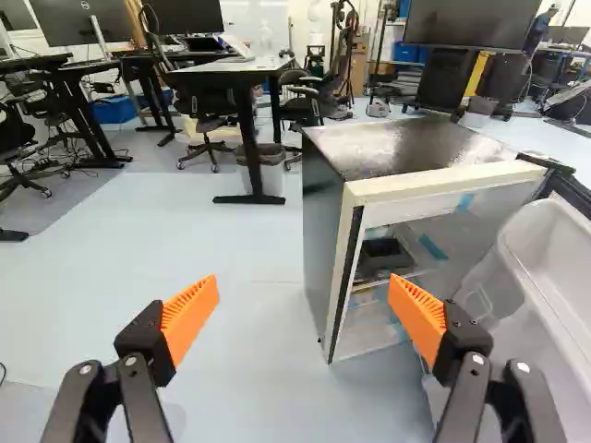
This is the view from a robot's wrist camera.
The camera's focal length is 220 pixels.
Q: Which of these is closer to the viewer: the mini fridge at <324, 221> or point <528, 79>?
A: mini fridge at <324, 221>
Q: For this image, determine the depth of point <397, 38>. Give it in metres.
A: 3.84
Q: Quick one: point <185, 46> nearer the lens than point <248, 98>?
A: No.
